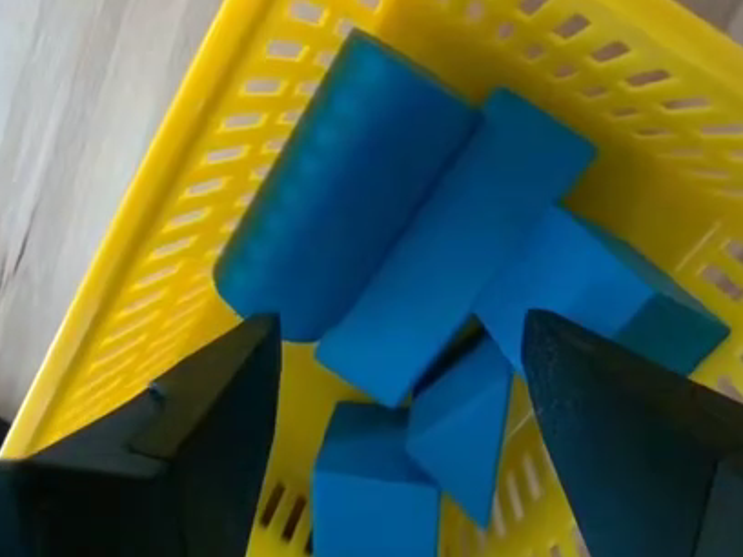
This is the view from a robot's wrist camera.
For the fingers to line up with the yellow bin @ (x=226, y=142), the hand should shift 3.3 centimetres left.
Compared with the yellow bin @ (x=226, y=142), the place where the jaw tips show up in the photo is lower.
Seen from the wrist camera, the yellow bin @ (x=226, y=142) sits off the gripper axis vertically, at 3.6 centimetres up.
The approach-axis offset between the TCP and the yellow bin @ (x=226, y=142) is 0.6 centimetres.
